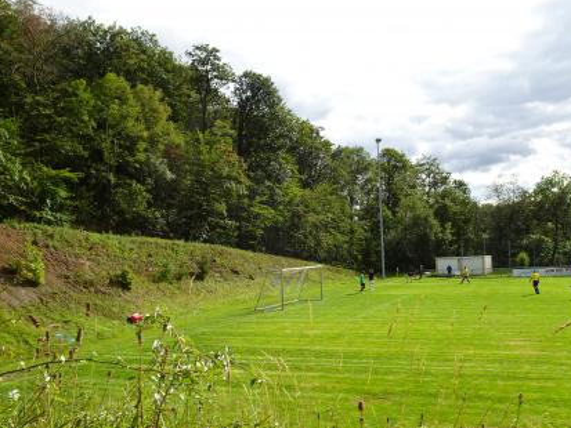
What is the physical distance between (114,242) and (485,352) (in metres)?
19.5

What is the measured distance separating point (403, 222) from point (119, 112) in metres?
40.1

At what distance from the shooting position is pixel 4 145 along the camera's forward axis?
95.5ft

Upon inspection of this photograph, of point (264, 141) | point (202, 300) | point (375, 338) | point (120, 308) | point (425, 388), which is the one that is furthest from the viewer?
point (264, 141)

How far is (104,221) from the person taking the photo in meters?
38.8

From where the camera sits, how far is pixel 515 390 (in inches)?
367

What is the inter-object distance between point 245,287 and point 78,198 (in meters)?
14.1

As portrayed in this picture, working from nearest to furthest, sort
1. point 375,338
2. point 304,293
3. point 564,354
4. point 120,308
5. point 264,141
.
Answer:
1. point 564,354
2. point 375,338
3. point 120,308
4. point 304,293
5. point 264,141

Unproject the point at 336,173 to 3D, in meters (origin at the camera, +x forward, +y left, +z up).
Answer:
(76.18, -7.41, 5.84)

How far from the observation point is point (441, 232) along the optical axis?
6589 centimetres

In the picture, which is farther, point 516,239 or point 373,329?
point 516,239

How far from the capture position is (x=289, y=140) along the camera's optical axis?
66.3 meters

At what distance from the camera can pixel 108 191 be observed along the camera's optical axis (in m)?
39.3

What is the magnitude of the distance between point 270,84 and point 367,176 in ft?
76.2

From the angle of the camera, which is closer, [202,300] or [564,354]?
[564,354]

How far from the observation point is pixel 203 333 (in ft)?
55.1

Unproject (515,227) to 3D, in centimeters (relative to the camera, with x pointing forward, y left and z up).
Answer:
(7070, -3088, -186)

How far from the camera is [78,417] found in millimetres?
3235

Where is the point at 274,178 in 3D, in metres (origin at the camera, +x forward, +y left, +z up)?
(59.40, 1.28, 3.95)

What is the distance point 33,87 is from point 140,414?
4228cm

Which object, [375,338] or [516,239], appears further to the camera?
[516,239]

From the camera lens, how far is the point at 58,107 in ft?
118

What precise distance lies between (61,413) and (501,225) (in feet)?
242
